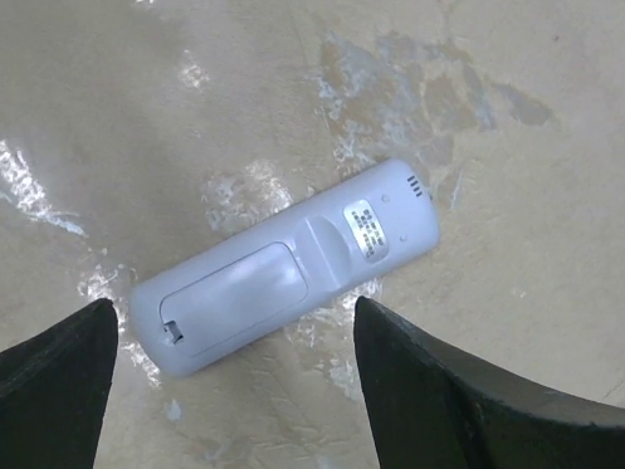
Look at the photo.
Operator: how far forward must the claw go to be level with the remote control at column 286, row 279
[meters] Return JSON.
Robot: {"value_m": 0.042}
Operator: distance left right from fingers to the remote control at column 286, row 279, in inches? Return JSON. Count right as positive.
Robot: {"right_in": 0.8}
